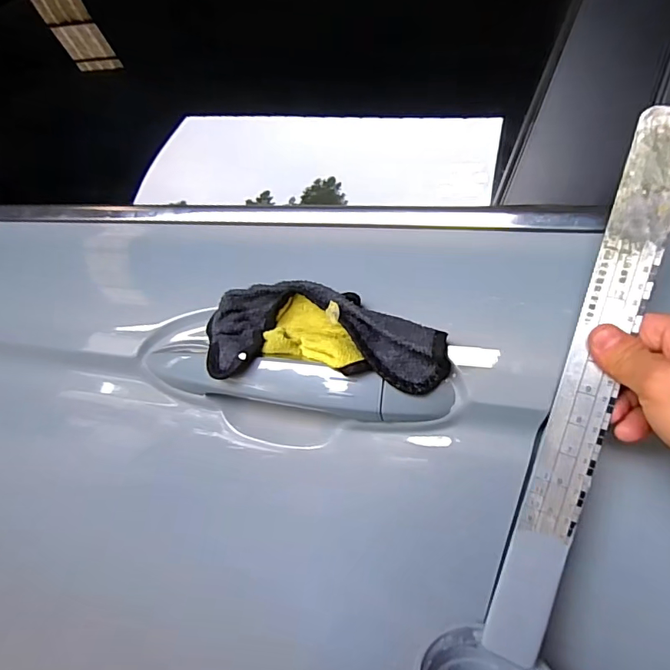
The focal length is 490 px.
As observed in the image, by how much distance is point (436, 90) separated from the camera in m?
1.07

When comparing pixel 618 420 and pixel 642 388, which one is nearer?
pixel 642 388

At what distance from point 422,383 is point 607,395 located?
0.11m

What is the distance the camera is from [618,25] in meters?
0.38

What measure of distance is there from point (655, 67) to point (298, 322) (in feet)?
1.07

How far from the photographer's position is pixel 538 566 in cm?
31.3

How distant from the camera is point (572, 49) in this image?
38.9cm

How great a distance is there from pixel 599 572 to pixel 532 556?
73 millimetres

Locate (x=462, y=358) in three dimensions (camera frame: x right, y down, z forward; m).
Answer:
(0.285, 0.054, 1.116)

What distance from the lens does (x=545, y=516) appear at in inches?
12.24

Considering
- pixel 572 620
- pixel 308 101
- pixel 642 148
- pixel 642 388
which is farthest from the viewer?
pixel 308 101

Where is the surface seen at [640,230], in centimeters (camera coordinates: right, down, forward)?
(17.8, -6.1, 29.2)

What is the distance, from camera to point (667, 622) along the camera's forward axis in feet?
1.10

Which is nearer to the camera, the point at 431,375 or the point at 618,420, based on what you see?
the point at 618,420

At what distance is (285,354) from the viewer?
14.29 inches

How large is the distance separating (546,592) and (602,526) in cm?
6.9

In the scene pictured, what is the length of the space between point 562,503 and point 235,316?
0.860 feet

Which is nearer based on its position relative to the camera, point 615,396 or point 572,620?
point 615,396

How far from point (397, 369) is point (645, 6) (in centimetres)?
33.4

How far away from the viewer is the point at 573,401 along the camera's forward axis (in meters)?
0.30

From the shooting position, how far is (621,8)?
38.3 cm

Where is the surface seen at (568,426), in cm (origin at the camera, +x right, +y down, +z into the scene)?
(14.4, 5.6, 30.6)

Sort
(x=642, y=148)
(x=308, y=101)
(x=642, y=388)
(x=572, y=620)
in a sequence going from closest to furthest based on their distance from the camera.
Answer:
(x=642, y=388) < (x=642, y=148) < (x=572, y=620) < (x=308, y=101)
